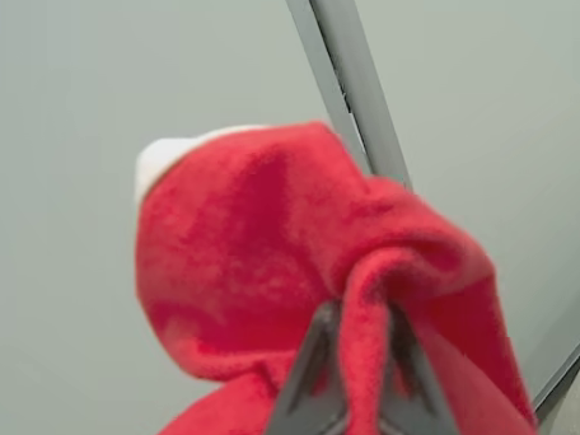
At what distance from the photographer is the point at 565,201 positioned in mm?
961

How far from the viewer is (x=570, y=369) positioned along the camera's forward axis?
3.262 feet

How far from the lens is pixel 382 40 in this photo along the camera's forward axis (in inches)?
28.66

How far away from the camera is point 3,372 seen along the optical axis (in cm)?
49.3

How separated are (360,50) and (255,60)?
0.450 ft

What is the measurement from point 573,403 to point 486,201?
358 millimetres

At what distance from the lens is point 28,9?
0.510m

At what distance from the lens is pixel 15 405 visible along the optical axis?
0.498 metres

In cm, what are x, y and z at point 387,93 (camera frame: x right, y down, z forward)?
(11.3, -14.0, 73.7)

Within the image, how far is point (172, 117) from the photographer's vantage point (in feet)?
1.913

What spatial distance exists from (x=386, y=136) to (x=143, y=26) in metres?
0.300

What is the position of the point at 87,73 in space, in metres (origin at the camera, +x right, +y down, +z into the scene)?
(-0.162, -0.114, 0.538)

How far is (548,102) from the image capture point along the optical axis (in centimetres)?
92.3

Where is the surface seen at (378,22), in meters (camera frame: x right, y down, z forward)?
(0.100, -0.213, 0.724)

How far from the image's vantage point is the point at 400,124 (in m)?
0.750

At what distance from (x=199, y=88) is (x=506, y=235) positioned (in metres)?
0.501

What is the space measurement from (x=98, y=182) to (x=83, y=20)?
12.6 cm
